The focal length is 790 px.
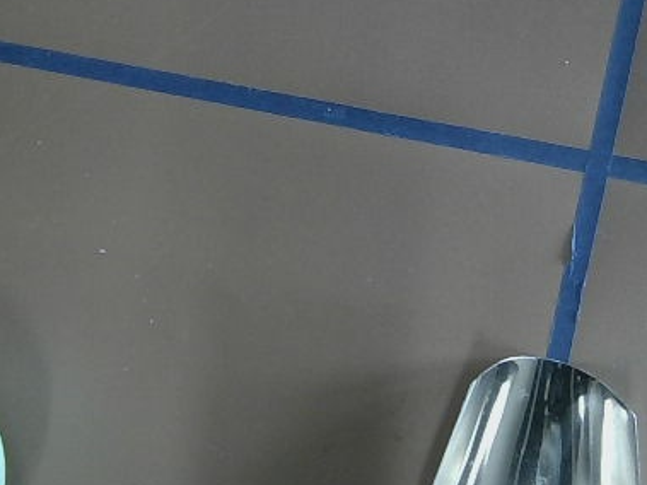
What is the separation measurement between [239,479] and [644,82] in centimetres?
25.4

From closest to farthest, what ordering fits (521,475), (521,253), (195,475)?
(521,475), (521,253), (195,475)

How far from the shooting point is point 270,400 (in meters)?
0.36

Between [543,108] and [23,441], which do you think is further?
[23,441]

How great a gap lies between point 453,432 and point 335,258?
94 millimetres

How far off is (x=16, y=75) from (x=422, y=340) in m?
0.23

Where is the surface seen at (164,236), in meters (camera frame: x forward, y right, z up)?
(0.372, -0.073, 0.003)

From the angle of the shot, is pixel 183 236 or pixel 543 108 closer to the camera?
pixel 543 108

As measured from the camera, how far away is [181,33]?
371 mm

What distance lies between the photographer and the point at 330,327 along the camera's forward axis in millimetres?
358

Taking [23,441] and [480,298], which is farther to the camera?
[23,441]

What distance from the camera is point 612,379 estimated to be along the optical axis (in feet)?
1.11

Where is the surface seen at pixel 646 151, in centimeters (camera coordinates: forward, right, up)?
(33.6, 14.1, 4.0)

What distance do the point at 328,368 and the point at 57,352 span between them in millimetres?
129

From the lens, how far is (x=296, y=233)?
362 mm

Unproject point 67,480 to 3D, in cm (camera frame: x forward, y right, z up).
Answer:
(37.9, -11.9, -11.1)

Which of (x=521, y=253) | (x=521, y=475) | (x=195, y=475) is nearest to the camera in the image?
(x=521, y=475)

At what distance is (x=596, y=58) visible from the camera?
340 mm

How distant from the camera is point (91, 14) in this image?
37.9 cm

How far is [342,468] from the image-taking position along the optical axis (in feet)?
1.17

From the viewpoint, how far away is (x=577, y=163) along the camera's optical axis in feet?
1.12

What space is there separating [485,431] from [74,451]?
19.2 centimetres
